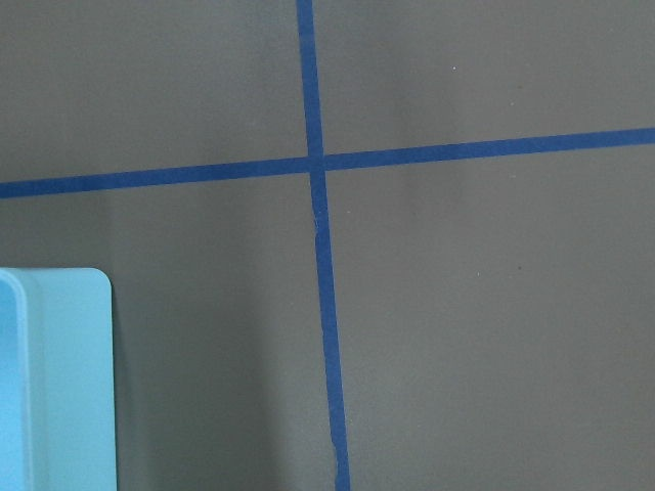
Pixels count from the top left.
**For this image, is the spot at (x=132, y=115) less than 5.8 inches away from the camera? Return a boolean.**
false

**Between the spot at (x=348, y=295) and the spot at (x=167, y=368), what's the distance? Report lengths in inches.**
5.1 inches

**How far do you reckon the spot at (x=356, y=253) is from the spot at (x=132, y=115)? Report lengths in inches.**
6.8 inches

